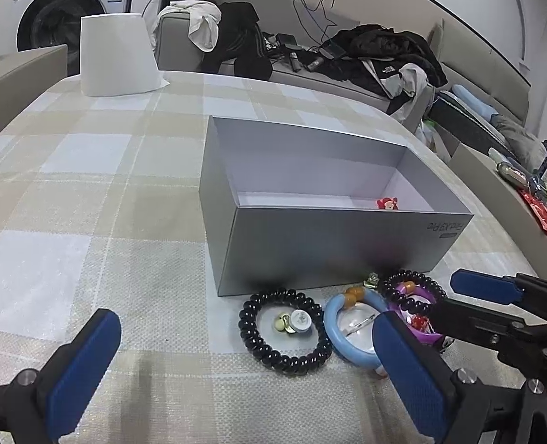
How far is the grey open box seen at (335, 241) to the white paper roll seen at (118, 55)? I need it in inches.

Just about 14.4 inches.

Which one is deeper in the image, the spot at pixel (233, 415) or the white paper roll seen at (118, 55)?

The white paper roll seen at (118, 55) lies farther out.

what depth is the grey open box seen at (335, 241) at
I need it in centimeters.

Depth: 15.4 centimeters.

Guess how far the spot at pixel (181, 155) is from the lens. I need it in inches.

It's about 10.1 inches away.

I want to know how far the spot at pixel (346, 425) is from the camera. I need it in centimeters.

Close to 11.6 centimeters.

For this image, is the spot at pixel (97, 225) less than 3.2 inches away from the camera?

No.

